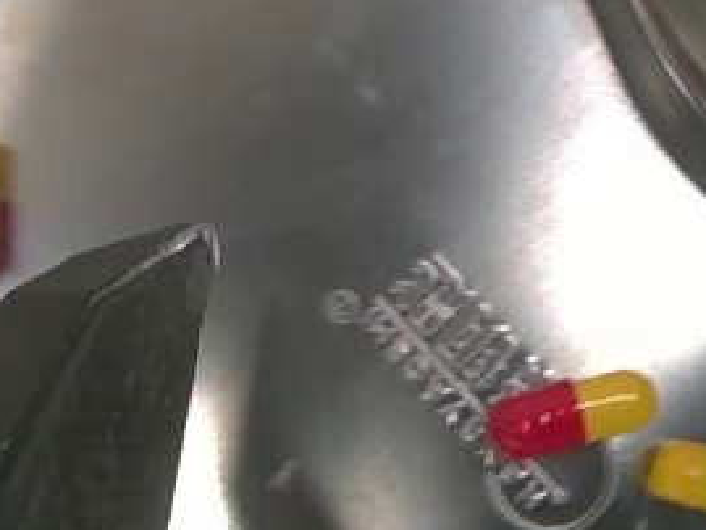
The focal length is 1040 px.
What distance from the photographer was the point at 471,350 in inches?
5.05

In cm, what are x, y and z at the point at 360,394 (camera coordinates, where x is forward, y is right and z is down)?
(12.9, 0.2, 1.6)

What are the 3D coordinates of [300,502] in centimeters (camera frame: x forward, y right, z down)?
(12.7, -0.6, 2.8)

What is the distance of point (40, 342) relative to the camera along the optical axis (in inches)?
2.87

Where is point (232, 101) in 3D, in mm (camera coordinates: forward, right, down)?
(135, -15, -21)

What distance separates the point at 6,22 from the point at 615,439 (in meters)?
0.092

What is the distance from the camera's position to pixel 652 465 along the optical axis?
4.72 inches

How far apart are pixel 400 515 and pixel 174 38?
0.067 m

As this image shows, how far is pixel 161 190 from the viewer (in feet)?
0.441

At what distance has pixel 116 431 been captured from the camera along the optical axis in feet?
0.258

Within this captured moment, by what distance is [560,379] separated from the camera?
0.126 meters

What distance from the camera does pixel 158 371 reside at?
0.089m

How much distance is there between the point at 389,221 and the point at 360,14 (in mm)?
28

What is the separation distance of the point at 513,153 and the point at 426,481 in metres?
0.042

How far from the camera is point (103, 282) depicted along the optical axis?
0.081 metres

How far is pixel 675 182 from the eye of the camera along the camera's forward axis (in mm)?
125

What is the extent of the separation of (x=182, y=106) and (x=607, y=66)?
0.180 feet

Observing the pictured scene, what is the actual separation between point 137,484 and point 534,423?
0.176 ft
